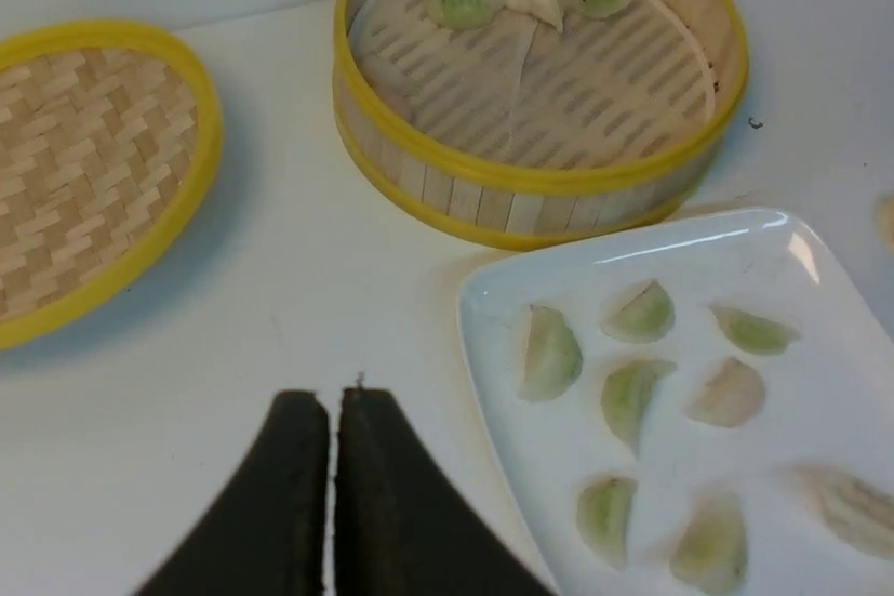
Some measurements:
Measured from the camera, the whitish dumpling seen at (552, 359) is 53.9 cm away.
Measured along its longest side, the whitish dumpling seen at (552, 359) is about 5.2 cm.
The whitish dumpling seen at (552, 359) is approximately 3.2 cm in width.
